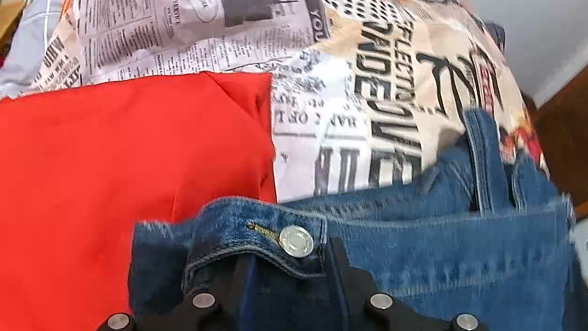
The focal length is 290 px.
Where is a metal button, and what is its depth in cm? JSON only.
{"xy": [296, 241], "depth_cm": 11.7}
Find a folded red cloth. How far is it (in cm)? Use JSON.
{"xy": [105, 210], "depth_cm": 12.6}
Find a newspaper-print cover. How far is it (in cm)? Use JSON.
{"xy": [245, 13], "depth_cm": 25.4}
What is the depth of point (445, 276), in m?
0.14
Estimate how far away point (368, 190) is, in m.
0.18
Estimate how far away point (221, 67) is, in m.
0.26
